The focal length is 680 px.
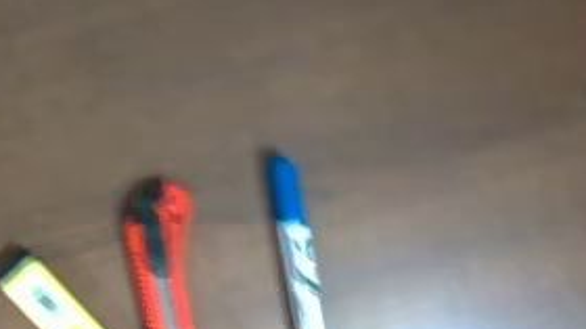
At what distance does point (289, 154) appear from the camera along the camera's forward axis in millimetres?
418

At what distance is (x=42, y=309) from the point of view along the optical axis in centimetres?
35.5

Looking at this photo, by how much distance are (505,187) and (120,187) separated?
9.47 inches

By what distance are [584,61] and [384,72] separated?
13.4cm

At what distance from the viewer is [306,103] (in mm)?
423

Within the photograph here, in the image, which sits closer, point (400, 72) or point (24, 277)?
point (24, 277)

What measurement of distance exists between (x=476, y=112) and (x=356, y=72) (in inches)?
3.17

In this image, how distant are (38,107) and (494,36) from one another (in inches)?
11.21

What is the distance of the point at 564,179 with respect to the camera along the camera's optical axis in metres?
0.47

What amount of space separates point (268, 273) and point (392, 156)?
10.5 centimetres

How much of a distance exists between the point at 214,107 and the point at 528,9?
8.29 inches

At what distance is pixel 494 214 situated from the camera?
45.2 cm

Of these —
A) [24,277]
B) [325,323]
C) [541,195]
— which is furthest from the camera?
[541,195]

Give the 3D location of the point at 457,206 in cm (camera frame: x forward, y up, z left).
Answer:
(44.5, -2.7, -9.9)

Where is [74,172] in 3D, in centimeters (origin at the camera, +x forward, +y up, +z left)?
(38.0, -0.4, 12.7)

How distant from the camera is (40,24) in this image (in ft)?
1.26

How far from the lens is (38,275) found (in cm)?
35.5

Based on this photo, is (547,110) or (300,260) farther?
(547,110)

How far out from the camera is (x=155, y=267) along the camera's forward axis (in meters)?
0.38

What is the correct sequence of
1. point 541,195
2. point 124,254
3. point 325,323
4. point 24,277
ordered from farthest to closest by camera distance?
point 541,195 > point 325,323 > point 124,254 > point 24,277

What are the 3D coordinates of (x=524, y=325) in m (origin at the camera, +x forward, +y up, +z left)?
(0.452, -0.103, -0.143)

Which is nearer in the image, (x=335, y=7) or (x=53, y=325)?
(x=53, y=325)

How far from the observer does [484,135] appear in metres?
0.45
